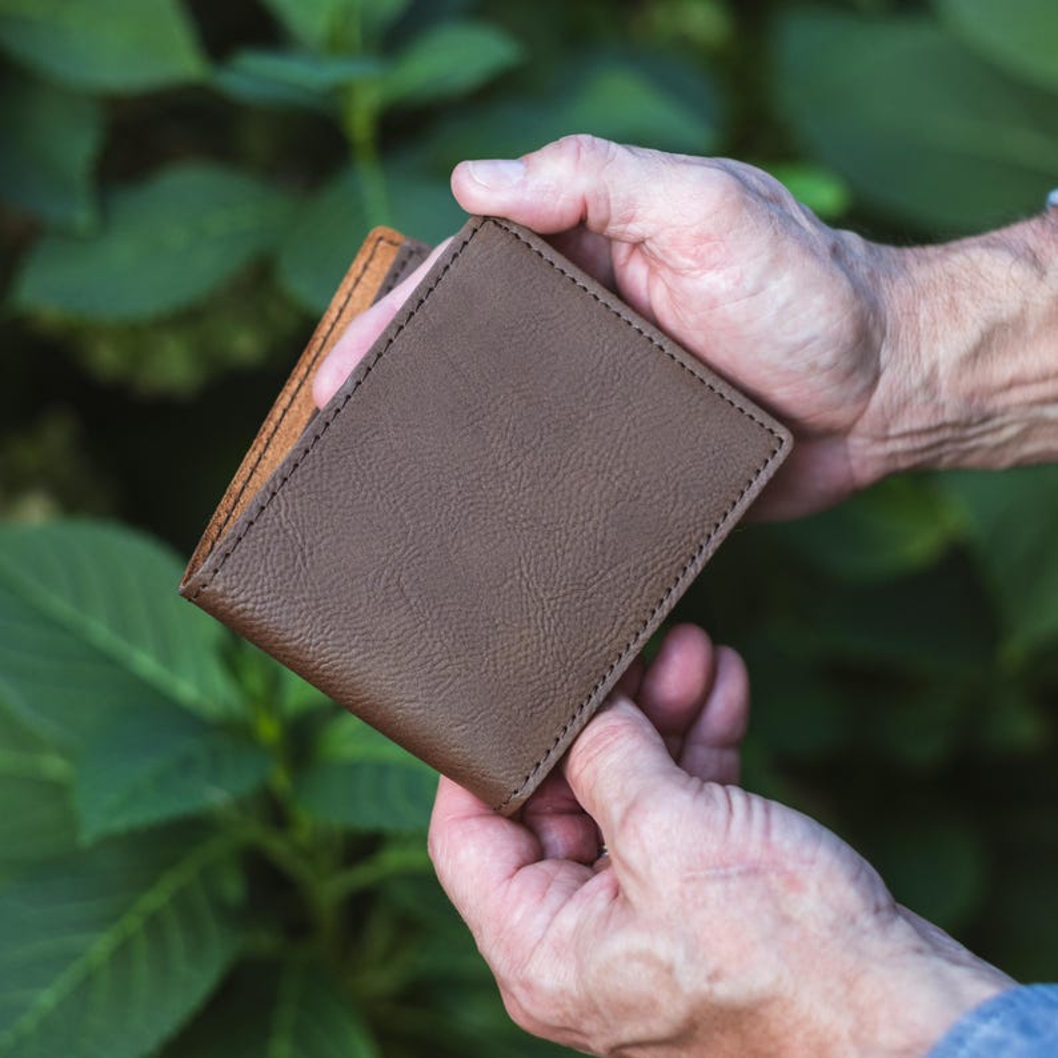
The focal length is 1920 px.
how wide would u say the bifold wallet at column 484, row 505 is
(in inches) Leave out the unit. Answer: 4.4
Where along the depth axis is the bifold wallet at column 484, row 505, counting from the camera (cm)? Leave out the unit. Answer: 43.7
